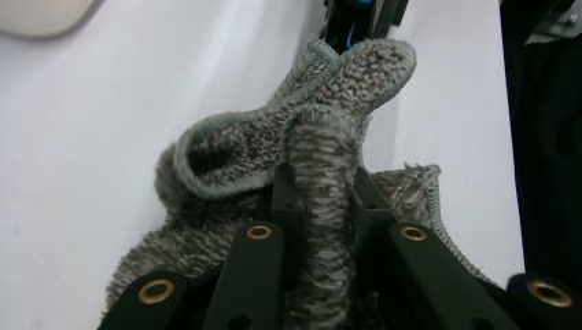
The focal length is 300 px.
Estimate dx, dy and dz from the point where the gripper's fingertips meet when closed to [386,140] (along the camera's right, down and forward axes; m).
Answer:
(0.053, -0.023, 0.083)

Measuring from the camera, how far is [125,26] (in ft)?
0.725

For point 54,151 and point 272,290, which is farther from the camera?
point 54,151

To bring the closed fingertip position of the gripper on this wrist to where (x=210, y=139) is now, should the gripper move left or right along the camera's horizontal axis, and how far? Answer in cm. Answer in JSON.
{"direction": "left", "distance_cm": 4.1}

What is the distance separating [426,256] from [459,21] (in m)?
0.242

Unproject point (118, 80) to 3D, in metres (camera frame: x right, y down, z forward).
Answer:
(-0.119, -0.059, 0.205)

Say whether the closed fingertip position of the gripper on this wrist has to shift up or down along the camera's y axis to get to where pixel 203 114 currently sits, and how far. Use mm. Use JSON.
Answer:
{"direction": "up", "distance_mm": 41}

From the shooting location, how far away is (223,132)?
0.117 meters

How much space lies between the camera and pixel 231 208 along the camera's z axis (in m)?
0.113

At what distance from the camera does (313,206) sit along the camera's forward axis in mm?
85

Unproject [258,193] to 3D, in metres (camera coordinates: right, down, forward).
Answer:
(-0.012, 0.010, 0.112)

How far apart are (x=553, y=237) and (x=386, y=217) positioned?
25.0cm

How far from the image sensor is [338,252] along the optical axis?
0.079 meters

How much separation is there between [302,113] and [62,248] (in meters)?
0.162

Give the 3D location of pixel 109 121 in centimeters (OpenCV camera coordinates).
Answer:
(-11.9, -2.8, 19.3)

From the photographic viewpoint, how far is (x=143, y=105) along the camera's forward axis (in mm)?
199

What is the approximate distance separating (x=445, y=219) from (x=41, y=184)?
24.3 centimetres

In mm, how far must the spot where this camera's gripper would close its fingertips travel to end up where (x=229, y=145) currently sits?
37

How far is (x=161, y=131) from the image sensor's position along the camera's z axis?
193 millimetres

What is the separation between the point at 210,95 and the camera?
20.4 cm

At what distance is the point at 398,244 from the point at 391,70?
57 millimetres

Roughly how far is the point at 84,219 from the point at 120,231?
0.075 ft

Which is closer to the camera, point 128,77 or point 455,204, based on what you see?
point 455,204

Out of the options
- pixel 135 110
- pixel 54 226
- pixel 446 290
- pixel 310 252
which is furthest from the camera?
pixel 135 110

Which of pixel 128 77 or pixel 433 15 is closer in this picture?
pixel 128 77

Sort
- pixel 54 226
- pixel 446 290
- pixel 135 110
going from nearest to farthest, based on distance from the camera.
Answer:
1. pixel 446 290
2. pixel 54 226
3. pixel 135 110

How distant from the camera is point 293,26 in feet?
0.747
